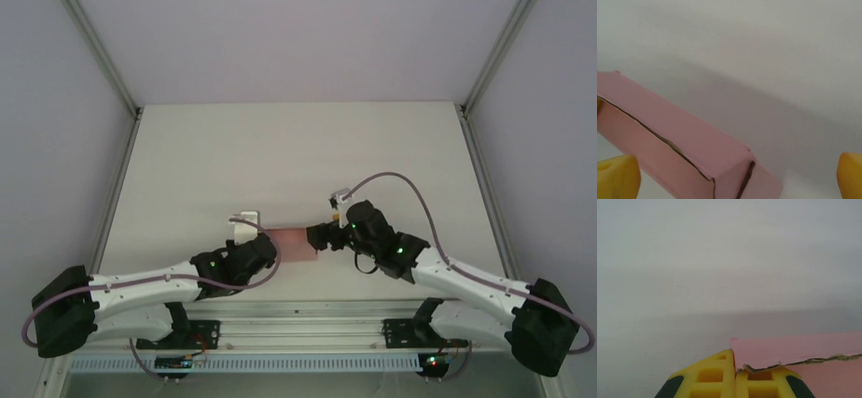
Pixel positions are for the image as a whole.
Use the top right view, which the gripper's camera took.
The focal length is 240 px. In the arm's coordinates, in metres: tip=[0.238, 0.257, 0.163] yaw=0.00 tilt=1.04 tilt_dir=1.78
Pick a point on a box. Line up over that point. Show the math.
Box: at (686, 137)
Going straight down, the gripper lands at: (794, 196)
Gap right in the image ≈ -0.032 m
Gap up in the image ≈ 0.018 m
Image right, in the arm's axes = (cos(yaw), sin(yaw)) = (cos(0.00), sin(0.00)) = (1.000, 0.000)
Image up, in the arm's axes = (-sin(yaw), cos(yaw)) = (0.000, 1.000)
Move = gap right × image right + gap up × image up = -0.032 × (1.000, 0.000) + 0.018 × (0.000, 1.000) = (-0.032, 0.018) m
New position = tip + move = (0.238, 0.257) + (-0.032, 0.018) = (0.206, 0.275) m
Length of the move = √((-0.032)² + 0.018²) = 0.037 m
Lined up before moving (within 0.02 m)? 0.037 ≥ 0.02, so no
